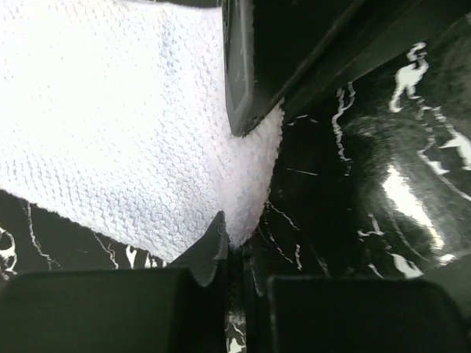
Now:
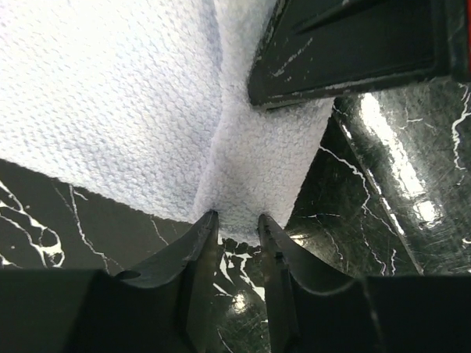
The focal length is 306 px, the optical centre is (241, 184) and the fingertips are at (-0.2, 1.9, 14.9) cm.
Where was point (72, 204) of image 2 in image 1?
[27, 207]
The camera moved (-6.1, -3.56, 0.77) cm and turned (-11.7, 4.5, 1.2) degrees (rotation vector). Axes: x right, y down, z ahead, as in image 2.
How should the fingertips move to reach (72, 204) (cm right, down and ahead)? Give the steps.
Same point in image 1: (27, 207)
Lens distortion: small
Without the rotation = (27, 207) rotated by (11.7, -4.5, -1.2) degrees = (-12, 149)
Shift in x = -12 - 72 = -84 px
Pixels from centre = -12 - 241 = -253 px
Depth = (focal length · move right - pixels from centre · move ahead) / shift = (306 · (-6.1) - (-253) · 0.77) / (-84) = (-1866.6 - (-194.81)) / (-84) = -1671.79 / (-84) = 19.9 cm
Right of the camera ≈ -11.1 cm
Down from the camera ≈ 1.3 cm
Offset = (right, down, depth) - fingertips = (-11.1, 1.3, 19.9) - (-0.2, 1.9, 14.9) = (-10.9, -0.6, 5.0) cm
If I closed now, would that point be between the fingertips? no
